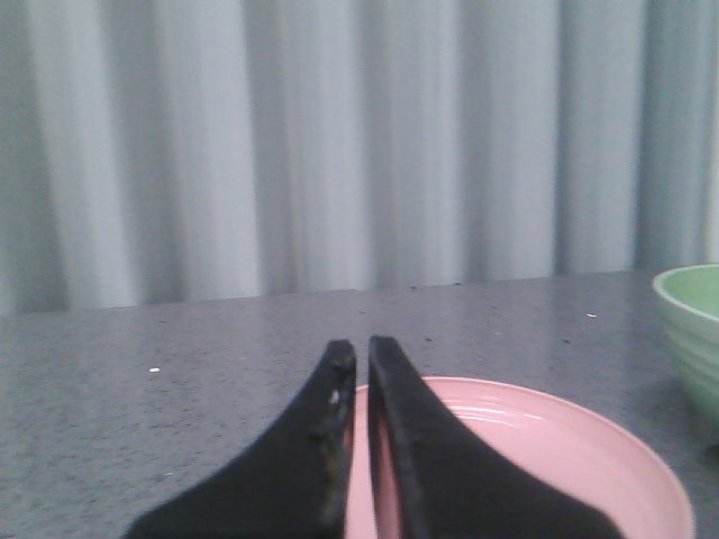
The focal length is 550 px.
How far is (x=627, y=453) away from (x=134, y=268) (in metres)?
0.553

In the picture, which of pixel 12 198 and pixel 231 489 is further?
pixel 12 198

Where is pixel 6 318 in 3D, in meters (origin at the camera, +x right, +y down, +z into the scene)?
(-0.385, 0.078, 0.609)

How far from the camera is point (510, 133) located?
28.70 inches

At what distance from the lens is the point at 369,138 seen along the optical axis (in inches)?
27.45

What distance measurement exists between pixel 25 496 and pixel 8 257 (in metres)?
0.411

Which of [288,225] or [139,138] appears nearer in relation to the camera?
[139,138]

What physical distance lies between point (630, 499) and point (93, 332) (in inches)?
19.49

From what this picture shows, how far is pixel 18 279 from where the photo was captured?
639 mm

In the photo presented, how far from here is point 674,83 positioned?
741 mm

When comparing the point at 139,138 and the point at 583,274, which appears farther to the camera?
the point at 583,274

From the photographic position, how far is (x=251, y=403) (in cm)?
41.3

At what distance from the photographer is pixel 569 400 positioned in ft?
1.375

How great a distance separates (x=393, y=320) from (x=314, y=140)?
244 millimetres

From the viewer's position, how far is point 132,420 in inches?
15.26

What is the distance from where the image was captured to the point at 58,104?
0.610 metres

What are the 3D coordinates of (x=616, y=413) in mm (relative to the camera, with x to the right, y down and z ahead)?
(183, 119, 400)
